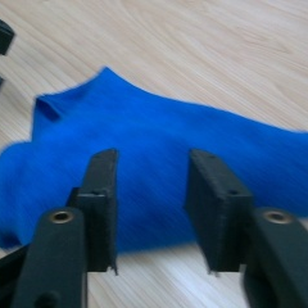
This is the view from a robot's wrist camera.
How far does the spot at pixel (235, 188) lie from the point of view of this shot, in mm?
Roughly 77 mm.
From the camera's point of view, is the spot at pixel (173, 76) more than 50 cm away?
No.
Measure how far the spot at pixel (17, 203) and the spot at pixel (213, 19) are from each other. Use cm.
Roughly 27.0 cm.
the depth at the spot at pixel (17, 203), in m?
Roughly 0.143 m.
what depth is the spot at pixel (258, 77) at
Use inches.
Roughly 10.0 in.
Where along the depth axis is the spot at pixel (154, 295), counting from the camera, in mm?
Roughly 151 mm.
